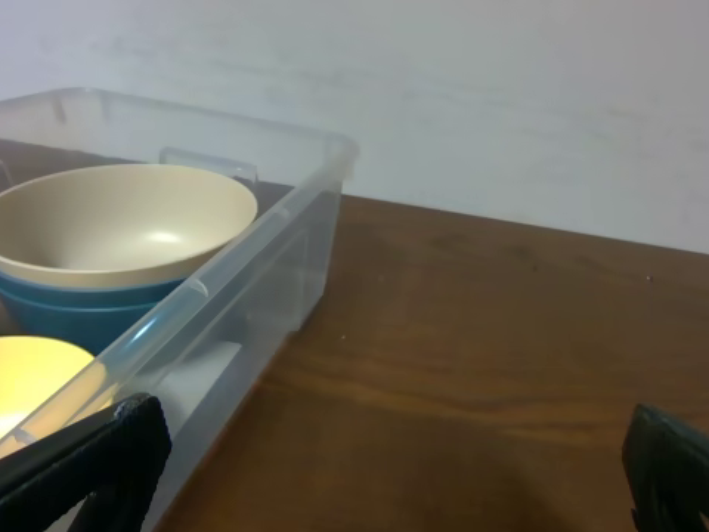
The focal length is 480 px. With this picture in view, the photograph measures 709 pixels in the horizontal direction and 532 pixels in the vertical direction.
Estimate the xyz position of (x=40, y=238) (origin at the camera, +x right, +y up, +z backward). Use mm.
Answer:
(-219, 19, -349)

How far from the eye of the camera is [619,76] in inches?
19.95

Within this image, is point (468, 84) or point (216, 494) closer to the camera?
point (216, 494)

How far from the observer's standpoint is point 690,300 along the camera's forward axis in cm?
47.5

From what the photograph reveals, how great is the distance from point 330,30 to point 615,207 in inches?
15.93

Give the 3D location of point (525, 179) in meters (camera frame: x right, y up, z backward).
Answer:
(0.213, 0.108, -0.582)

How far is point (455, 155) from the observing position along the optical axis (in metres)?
0.586

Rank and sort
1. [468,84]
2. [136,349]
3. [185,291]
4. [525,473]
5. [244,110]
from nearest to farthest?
1. [136,349]
2. [185,291]
3. [525,473]
4. [468,84]
5. [244,110]

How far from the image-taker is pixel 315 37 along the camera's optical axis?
551mm

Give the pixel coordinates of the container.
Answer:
(275,253)

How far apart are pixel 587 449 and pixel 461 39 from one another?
1.422ft

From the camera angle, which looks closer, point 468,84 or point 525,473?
point 525,473

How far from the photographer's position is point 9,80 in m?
0.651

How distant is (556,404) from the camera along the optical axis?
339mm

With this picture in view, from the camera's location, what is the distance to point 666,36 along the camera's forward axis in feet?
1.574

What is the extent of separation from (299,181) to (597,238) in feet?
1.300

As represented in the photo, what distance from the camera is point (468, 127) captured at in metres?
0.566
